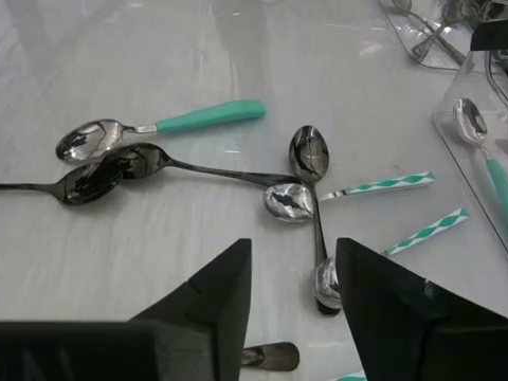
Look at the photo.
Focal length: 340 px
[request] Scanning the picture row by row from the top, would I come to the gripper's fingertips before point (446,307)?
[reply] yes
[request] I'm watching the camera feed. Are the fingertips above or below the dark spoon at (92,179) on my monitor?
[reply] below
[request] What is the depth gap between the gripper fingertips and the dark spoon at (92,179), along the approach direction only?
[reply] 0.15 meters
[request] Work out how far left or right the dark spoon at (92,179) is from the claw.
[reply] 0.14 meters to the left
